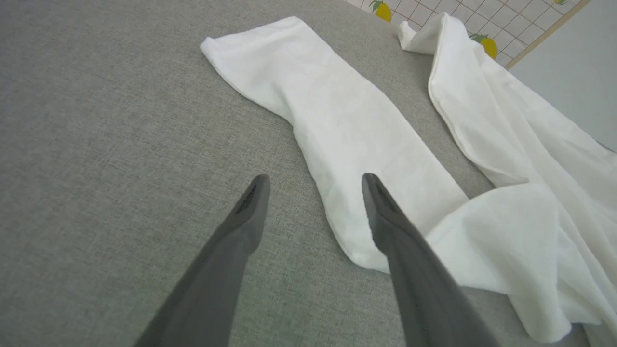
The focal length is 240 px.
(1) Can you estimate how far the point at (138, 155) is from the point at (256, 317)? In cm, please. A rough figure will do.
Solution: In the real scene, the point at (256, 317) and the point at (138, 155) are separated by 11 cm, point to point.
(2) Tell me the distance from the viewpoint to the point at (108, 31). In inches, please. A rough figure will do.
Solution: From the lens, the point at (108, 31) is about 7 in away.
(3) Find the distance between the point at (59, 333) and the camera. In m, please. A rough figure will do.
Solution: The distance between the lens and the point at (59, 333) is 0.09 m.
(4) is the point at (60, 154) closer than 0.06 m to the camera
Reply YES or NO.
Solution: NO
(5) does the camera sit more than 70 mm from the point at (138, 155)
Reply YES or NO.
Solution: YES
